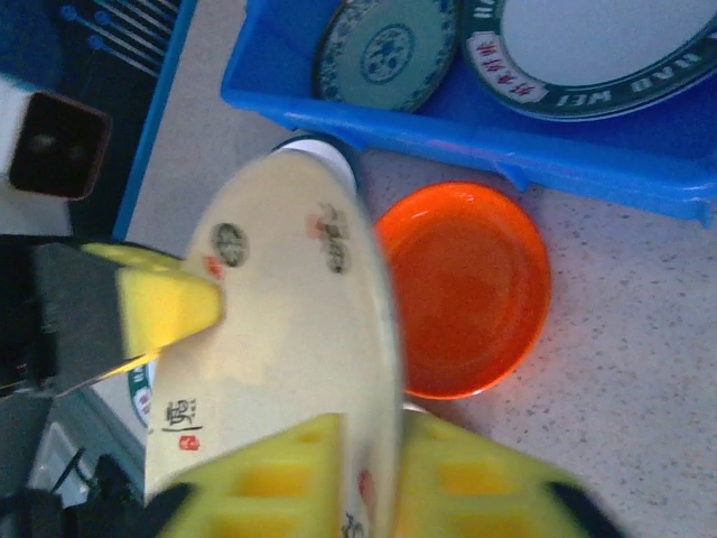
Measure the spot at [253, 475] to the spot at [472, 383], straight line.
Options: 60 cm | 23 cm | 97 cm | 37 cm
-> 23 cm
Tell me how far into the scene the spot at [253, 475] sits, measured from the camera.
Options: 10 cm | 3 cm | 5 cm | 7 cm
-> 7 cm
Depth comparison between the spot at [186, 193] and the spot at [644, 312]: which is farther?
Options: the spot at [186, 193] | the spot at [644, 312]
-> the spot at [186, 193]
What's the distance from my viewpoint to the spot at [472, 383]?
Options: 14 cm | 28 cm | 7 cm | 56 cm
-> 28 cm
